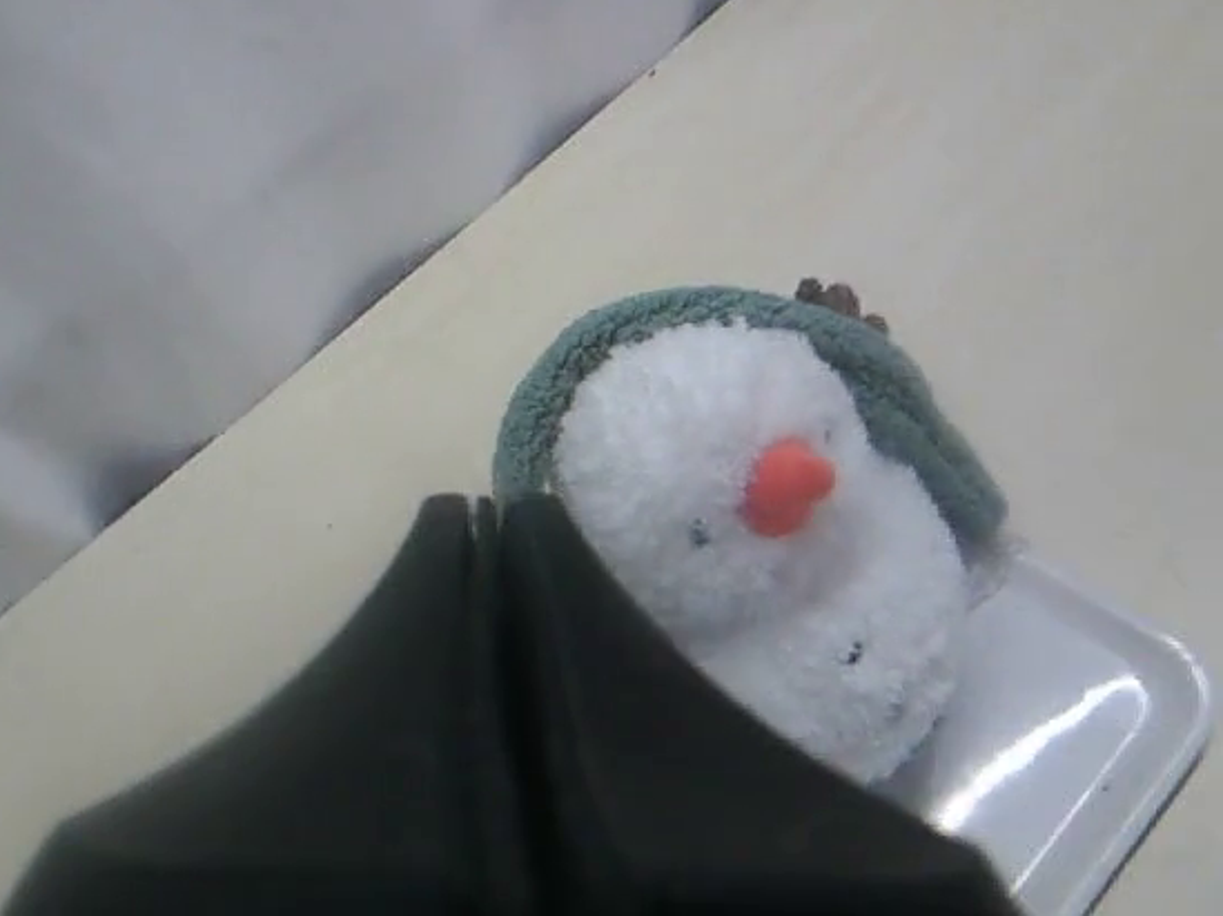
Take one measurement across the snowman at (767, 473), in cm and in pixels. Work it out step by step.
True size ~ 17.1 cm
Opposite edges: (586, 317), (960, 641)
Apparent size = sqrt((960 - 586)**2 + (641 - 317)**2) = 495 px
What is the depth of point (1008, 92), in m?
0.686
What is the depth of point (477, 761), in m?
0.068
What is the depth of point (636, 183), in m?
0.722
